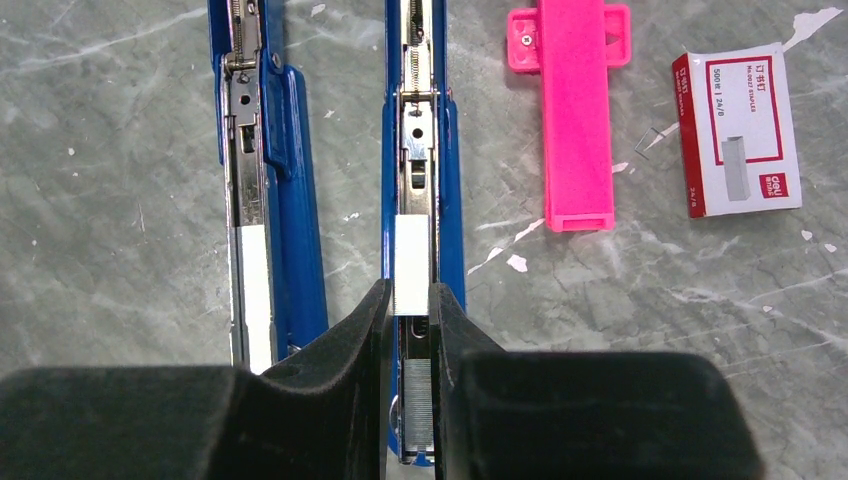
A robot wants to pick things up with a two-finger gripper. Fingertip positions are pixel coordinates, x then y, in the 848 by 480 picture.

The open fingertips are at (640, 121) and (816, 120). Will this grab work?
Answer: Yes

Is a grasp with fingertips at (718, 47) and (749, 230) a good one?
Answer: Yes

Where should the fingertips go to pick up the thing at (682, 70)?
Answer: [[656, 142], [804, 127]]

